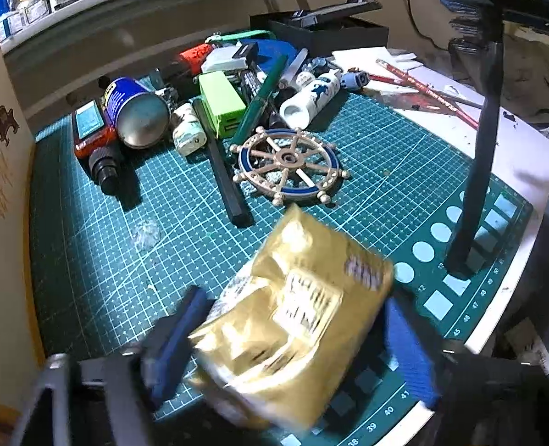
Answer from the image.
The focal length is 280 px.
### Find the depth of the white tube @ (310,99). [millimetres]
199 millimetres.

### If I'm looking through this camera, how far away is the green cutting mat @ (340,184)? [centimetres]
17.0 centimetres.

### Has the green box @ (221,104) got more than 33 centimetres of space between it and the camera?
No.

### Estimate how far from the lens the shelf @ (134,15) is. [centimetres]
30.6 centimetres.

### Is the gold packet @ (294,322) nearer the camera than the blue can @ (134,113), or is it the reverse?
The gold packet.

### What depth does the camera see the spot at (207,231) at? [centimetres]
15.3 centimetres.

